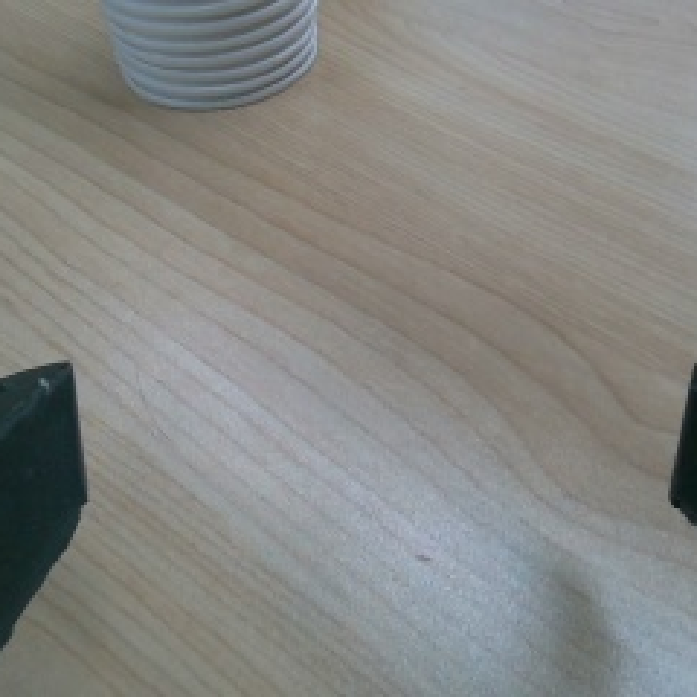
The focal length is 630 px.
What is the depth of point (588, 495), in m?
0.129
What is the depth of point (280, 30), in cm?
19.7
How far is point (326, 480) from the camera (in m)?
0.134
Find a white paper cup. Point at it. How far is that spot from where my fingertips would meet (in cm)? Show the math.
Where the fingertips would meet: at (371, 384), depth ~ 11.2 cm
White paper cup: at (213, 53), depth ~ 19.5 cm
Forward = object depth - fingertip depth = 19.5 - 11.2 = 8.3 cm
Right of the fingertips ~ -4.2 cm
Down from the fingertips ~ -9.8 cm
Total distance = sqrt(forward**2 + right**2 + down**2) = sqrt(8.3**2 + (-4.2)**2 + (-9.8)**2) = 13.5 cm
